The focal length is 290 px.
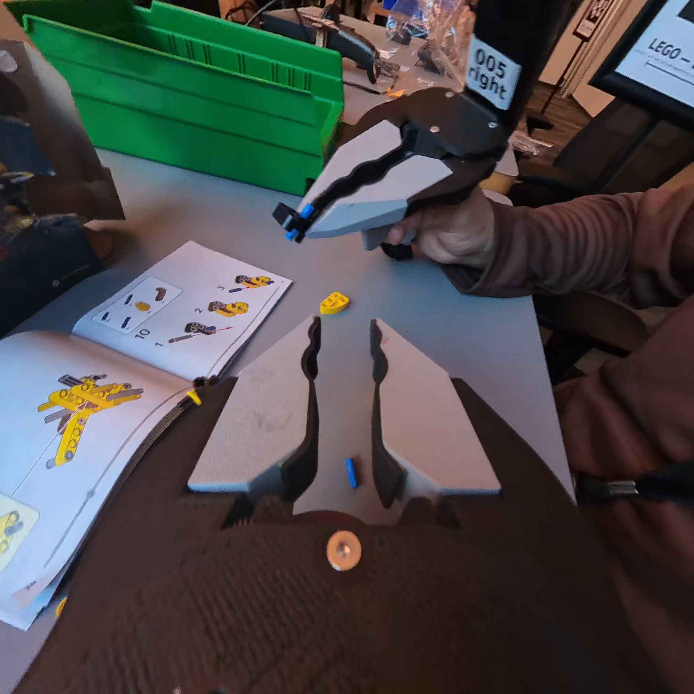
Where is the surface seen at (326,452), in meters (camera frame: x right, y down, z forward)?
(-0.013, 0.064, 0.179)

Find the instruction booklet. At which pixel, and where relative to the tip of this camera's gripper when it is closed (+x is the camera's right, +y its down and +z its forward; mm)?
(180, 311), offset (-123, -12, 64)

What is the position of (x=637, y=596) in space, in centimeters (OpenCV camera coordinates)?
(15.8, 13.5, 15.8)

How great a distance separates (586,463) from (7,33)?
0.531 metres

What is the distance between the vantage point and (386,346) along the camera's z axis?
109mm

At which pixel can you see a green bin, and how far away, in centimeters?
[188,97], 27.8 centimeters

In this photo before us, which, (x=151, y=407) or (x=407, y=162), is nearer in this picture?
(x=151, y=407)

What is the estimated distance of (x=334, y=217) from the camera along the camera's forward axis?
174mm

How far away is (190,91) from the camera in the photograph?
0.273m

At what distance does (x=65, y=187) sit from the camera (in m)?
0.199

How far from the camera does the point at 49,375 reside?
0.489ft

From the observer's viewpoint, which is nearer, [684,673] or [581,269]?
[684,673]

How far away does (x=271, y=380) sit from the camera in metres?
0.093

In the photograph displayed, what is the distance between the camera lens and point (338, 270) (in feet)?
0.927

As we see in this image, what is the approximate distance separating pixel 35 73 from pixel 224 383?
0.224 m

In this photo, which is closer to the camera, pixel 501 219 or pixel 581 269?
pixel 501 219

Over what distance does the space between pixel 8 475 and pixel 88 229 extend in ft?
0.677

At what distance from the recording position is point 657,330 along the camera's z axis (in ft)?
0.746

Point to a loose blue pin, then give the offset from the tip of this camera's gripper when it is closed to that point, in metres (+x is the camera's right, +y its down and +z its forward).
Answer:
(350,473), offset (0.002, 0.088, 0.016)

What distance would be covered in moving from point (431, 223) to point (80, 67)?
354 millimetres
